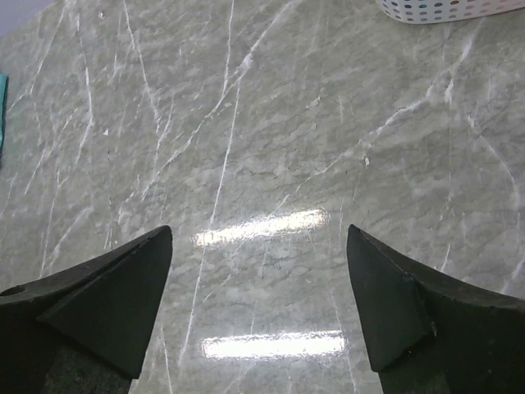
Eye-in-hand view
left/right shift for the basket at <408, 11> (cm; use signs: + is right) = 12.3
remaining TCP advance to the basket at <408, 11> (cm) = 21.6
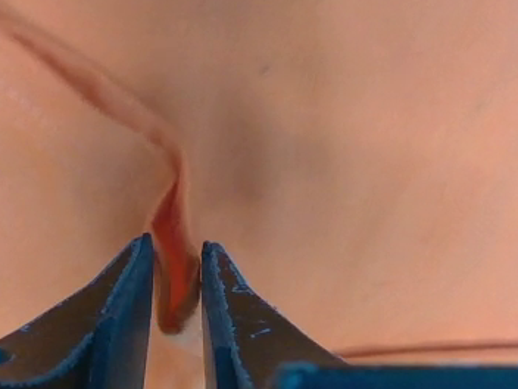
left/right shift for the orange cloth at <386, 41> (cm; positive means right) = 6.2
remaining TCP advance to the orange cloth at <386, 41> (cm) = 6.4
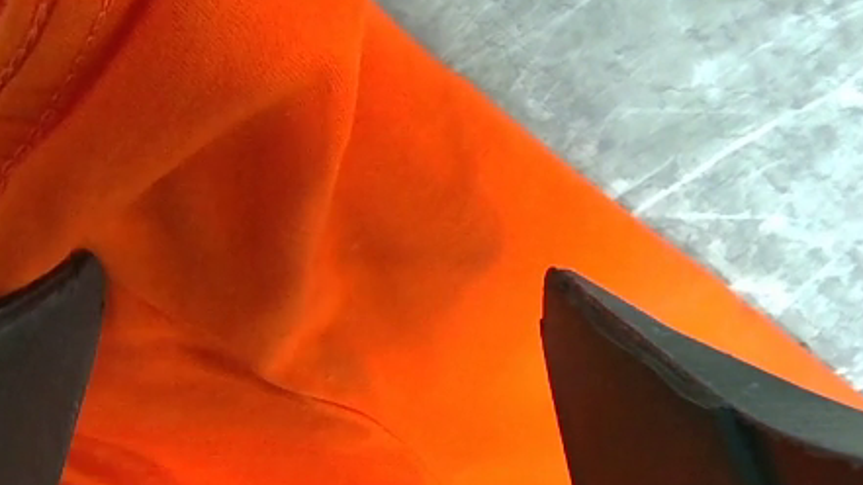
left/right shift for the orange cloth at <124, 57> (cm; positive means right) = -2.6
